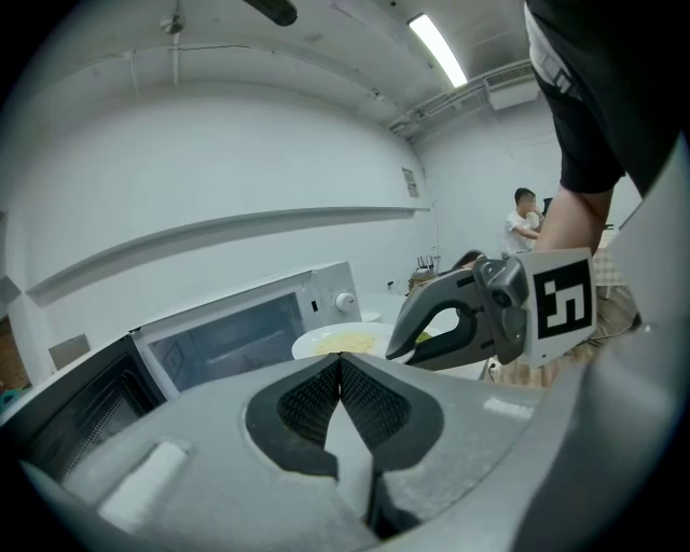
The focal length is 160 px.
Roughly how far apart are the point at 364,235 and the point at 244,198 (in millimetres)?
1405

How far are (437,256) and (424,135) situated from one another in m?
2.61

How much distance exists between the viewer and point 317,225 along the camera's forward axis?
5.375ft

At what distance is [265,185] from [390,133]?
2685 millimetres

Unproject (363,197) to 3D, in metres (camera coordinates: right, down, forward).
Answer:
(0.258, -0.930, 1.863)

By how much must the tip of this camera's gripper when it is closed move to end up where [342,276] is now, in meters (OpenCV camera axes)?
(-0.008, -0.049, 0.233)

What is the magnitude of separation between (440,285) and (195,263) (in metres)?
1.49

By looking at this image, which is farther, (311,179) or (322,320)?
(311,179)

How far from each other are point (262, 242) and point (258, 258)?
0.15 m

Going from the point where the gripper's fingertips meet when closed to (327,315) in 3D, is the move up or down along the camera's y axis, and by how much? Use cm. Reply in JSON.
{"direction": "down", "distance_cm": 3.2}

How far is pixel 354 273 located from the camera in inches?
75.10

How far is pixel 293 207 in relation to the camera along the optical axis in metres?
1.35

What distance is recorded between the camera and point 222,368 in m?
0.38

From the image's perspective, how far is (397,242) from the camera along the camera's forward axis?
2.43 m

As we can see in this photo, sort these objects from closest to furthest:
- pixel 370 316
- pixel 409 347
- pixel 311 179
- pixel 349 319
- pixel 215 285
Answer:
pixel 409 347, pixel 349 319, pixel 370 316, pixel 215 285, pixel 311 179

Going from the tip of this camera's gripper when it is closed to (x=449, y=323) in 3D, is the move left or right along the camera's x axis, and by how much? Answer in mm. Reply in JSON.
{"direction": "right", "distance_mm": 318}

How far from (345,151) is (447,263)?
9.413 ft

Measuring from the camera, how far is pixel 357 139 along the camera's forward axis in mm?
1857

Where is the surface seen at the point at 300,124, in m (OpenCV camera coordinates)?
(-0.456, -1.625, 1.368)

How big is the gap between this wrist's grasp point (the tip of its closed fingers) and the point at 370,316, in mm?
443

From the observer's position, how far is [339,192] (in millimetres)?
1645

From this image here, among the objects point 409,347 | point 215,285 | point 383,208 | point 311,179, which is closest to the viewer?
point 409,347

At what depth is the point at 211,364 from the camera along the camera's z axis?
0.39 metres

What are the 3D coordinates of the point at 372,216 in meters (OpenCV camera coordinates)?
(0.406, -0.792, 2.122)

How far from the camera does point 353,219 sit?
1.92m

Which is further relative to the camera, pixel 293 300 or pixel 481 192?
pixel 481 192

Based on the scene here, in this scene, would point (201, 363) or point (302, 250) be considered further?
point (302, 250)
